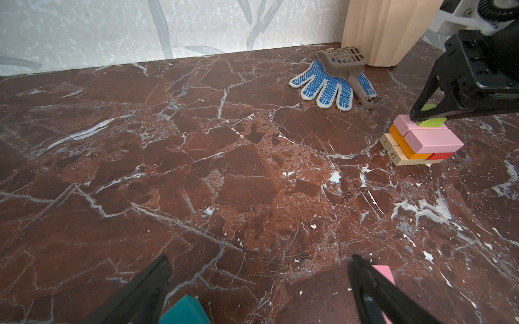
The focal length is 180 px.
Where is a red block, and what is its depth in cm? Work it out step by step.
Pixel: (436, 155)
Edges: (429, 156), (451, 155)
Span in the image = sqrt((451 - 429)^2 + (156 - 155)^2) = 22 px
Real span ≈ 3.1 cm
Depth = focal length * real span / span in the image = 180 * 3.1 / 22 = 25.4 cm
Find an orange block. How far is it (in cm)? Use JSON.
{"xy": [411, 155], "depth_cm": 25.8}
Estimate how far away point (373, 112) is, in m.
0.34
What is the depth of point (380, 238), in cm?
21.0
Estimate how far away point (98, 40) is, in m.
0.38
